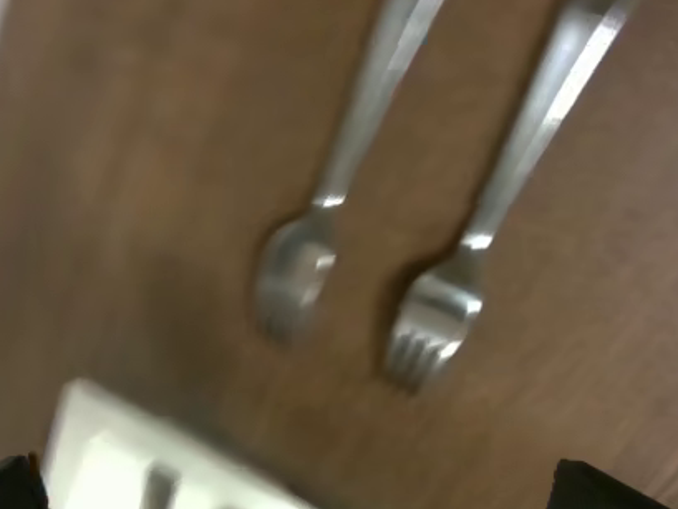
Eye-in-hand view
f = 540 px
If you pan a magnifier upward starting at the photo's bottom edge, which of the thin metal handle at pixel (352,140) or the thin metal utensil at pixel (440,309) does it pass over first?
the thin metal utensil
Which of the gripper's sides, right or left, faces away from the thin metal utensil at pixel (440,309) from the wrist camera's view?
left
